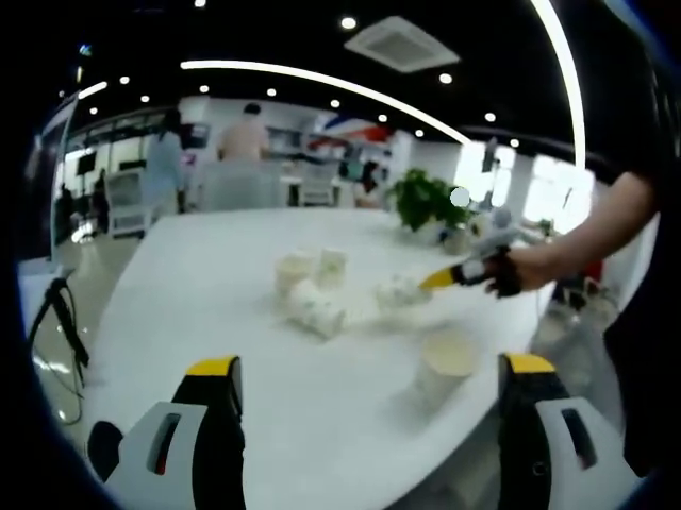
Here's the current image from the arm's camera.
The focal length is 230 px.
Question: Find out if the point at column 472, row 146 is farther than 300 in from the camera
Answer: no

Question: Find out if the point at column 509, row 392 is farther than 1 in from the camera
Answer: yes

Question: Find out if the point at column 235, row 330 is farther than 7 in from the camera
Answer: yes

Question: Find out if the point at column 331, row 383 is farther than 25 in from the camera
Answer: no

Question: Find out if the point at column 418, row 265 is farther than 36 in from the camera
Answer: no

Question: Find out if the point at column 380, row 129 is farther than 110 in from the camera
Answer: yes

